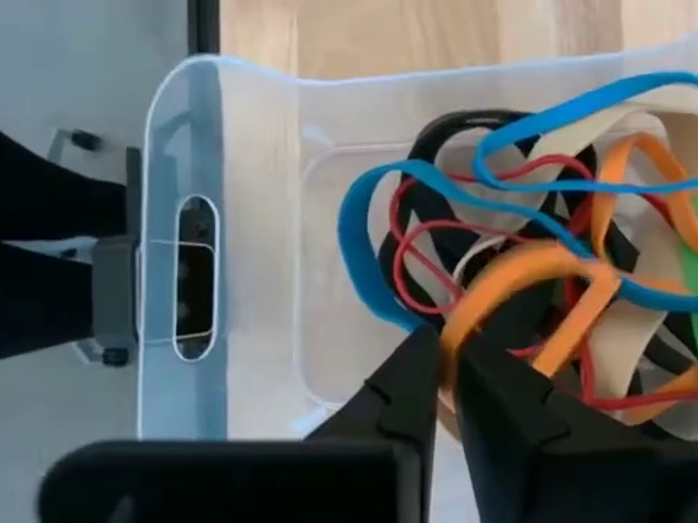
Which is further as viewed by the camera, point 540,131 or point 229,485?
point 540,131

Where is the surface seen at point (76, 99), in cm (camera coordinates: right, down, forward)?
(-75.2, -45.0, 138.3)

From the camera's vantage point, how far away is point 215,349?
0.23 m

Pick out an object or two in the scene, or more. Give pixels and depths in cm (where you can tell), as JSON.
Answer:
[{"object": "orange band", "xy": [512, 284]}, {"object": "bin", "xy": [243, 218], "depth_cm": 23.2}]

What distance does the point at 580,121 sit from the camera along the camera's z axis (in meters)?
0.13

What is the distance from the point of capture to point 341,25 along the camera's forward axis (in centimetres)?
21.3

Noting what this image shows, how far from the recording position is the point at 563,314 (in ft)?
0.44

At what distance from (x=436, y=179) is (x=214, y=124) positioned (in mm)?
137

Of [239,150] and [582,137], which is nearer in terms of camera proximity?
[582,137]

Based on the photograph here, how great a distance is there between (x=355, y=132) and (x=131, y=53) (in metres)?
1.33

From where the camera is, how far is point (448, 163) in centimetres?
17.0

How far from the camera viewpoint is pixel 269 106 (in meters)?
0.23

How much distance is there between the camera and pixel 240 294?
23.1 cm

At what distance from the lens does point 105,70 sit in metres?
1.34

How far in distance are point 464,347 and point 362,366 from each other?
4.72 inches

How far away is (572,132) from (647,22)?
0.244 ft

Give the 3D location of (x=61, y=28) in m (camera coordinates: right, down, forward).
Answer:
(-0.805, -0.658, 1.409)

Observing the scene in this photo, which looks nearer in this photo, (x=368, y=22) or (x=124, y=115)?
(x=368, y=22)
